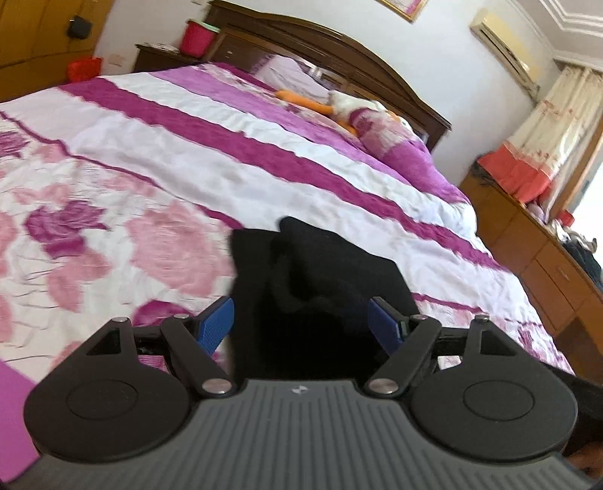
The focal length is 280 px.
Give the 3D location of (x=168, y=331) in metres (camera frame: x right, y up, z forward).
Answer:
(-0.045, -0.032, 0.084)

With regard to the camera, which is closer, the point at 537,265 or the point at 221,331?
the point at 221,331

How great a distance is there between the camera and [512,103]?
1918mm

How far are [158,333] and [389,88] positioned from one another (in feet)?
7.553

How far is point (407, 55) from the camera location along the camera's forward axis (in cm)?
178.0

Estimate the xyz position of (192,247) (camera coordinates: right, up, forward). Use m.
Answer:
(-0.113, -0.011, 0.280)

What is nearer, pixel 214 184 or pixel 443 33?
pixel 214 184

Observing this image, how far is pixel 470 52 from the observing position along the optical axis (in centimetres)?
170.8

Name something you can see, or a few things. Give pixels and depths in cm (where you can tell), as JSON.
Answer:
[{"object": "small black garment", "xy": [320, 271]}, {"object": "orange-and-white soft toy", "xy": [331, 106], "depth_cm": 151.6}, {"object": "red bucket", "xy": [196, 38], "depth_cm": 148.0}, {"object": "wooden dresser", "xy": [534, 256], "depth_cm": 142.6}, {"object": "wooden headboard", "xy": [320, 42], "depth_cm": 170.7}]

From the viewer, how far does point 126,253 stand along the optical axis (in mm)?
224

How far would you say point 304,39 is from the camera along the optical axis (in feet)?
5.550

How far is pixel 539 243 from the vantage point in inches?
56.04

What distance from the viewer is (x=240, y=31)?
5.288 ft

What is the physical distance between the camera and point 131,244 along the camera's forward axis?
0.234 m

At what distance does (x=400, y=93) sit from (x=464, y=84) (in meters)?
0.653

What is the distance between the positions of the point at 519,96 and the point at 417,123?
4.103ft

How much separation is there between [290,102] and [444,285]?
1.288m

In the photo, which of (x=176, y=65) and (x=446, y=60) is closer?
(x=176, y=65)
